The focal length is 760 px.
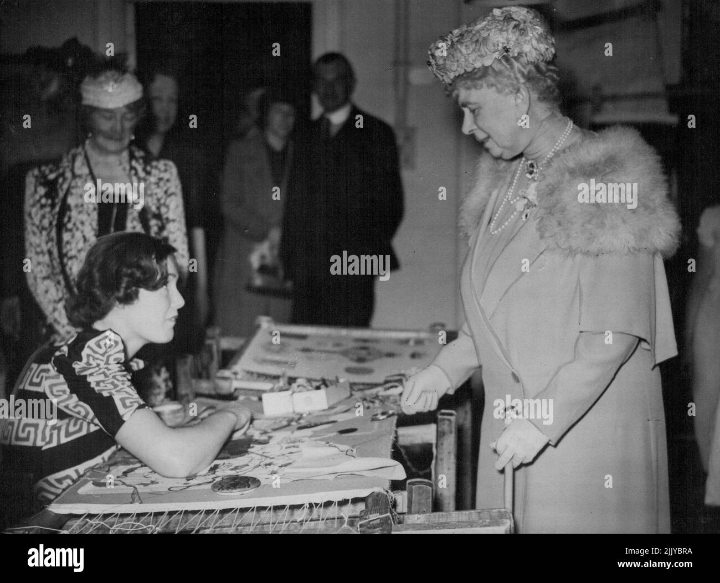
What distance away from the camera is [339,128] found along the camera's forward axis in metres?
3.78

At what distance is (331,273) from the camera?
391cm

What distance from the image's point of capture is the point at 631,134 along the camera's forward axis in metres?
1.75

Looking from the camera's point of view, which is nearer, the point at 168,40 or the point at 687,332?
the point at 687,332

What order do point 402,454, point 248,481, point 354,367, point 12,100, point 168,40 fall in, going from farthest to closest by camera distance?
point 168,40
point 12,100
point 354,367
point 402,454
point 248,481

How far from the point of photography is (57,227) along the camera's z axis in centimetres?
288

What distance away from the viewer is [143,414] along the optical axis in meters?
1.70

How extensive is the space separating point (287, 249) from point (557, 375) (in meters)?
2.30

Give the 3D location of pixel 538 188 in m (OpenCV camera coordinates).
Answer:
(0.42, -0.24, 1.79)

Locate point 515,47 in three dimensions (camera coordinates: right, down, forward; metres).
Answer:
(0.36, -0.56, 1.74)

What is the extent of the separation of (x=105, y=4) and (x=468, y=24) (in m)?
1.78

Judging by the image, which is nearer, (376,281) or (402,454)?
(402,454)

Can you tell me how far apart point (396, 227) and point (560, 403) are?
2260 millimetres

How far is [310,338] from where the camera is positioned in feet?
9.02

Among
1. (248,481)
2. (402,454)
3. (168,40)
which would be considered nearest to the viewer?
(248,481)

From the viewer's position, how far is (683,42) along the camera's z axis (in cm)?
259

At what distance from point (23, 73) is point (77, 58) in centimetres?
21

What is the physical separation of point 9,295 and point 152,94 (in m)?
1.18

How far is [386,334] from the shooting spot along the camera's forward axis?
9.20 ft

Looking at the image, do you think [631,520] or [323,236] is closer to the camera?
[631,520]

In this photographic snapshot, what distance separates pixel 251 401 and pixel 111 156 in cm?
140

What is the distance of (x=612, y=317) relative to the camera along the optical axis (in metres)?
1.68
